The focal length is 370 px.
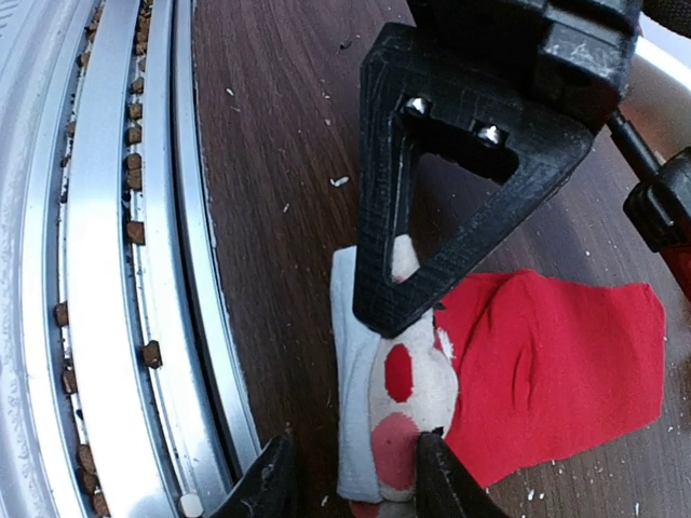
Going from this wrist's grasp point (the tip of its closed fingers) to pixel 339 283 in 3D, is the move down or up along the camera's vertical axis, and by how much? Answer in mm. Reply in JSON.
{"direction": "up", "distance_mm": 46}

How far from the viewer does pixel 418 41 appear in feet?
0.292

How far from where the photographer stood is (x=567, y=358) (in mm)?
148

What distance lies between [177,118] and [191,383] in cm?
10.4

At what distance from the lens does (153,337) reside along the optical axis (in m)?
0.102

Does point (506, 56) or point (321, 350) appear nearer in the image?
point (506, 56)

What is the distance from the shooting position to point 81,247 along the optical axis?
0.101m

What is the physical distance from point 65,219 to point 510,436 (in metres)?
0.187

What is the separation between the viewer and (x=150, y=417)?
0.303ft

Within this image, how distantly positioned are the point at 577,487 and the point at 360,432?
0.416 feet

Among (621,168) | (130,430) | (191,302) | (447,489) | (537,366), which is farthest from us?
(621,168)

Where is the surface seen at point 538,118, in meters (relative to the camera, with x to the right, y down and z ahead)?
(0.046, -0.034, 0.078)

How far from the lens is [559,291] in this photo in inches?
6.39

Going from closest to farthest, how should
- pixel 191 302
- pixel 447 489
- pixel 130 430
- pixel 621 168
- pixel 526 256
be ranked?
pixel 447 489
pixel 130 430
pixel 191 302
pixel 526 256
pixel 621 168

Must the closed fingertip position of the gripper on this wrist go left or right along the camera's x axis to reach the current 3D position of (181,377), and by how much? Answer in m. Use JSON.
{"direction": "left", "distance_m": 0.053}

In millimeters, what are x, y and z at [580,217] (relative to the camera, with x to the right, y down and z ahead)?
(145, -24, 200)

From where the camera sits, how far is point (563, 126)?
0.075m

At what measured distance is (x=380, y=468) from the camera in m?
0.090

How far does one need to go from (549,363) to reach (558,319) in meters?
0.023

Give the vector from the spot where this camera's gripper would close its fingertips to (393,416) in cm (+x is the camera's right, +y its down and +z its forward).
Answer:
(1.0, -1.1, 0.1)

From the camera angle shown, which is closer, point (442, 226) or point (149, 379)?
point (149, 379)

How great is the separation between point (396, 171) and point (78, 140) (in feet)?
0.405

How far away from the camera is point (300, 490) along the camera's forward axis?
0.322 ft

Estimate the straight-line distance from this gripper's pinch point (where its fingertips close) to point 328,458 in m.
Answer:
0.018

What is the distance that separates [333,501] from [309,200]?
0.108m

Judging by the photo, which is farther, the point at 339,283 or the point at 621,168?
the point at 621,168

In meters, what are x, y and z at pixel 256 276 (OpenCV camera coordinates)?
(-0.032, 0.007, 0.121)
